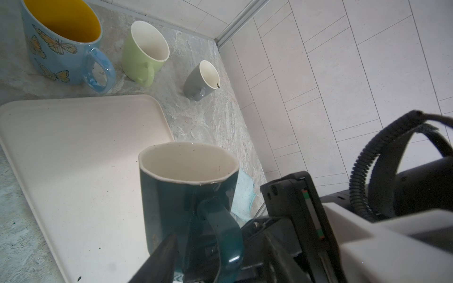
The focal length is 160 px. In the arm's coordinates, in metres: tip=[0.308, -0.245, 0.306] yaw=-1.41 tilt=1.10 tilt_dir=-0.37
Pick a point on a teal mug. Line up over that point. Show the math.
Teal mug: at (197, 204)
Spot straight below the gripper: (217, 242)
Error right in the picture ≈ -0.006 m
Error up in the picture ≈ 0.020 m
Picture right, in the arm's axes = (cos(yaw), sin(yaw)) = (cos(-1.41), sin(-1.41)) = (0.160, -0.987)
Picture up, in the arm's axes = (-sin(yaw), cos(yaw)) = (0.987, 0.160)
Move = error right × picture right + error up × picture up = -0.006 × (0.160, -0.987) + 0.020 × (0.987, 0.160) = (0.019, 0.009) m
Target = tip + move = (0.308, -0.245) + (0.019, 0.009) = (0.327, -0.236) m
Length of the move = √(0.019² + 0.009²) = 0.021 m
Lined up already (within 0.02 m)? 0.021 ≥ 0.02, so no
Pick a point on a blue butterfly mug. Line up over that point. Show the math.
Blue butterfly mug: at (62, 25)
Spot straight below the gripper: (217, 242)
Error right in the picture ≈ -0.140 m
Error up in the picture ≈ 0.294 m
Picture right, in the arm's axes = (cos(yaw), sin(yaw)) = (cos(-1.41), sin(-1.41)) = (0.160, -0.987)
Picture up, in the arm's axes = (-sin(yaw), cos(yaw)) = (0.987, 0.160)
Move = error right × picture right + error up × picture up = -0.140 × (0.160, -0.987) + 0.294 × (0.987, 0.160) = (0.268, 0.185) m
Target = tip + move = (0.308, -0.245) + (0.268, 0.185) = (0.576, -0.060) m
Length of the move = √(0.268² + 0.185²) = 0.326 m
Lined up already (within 0.02 m)? 0.326 ≥ 0.02, so no
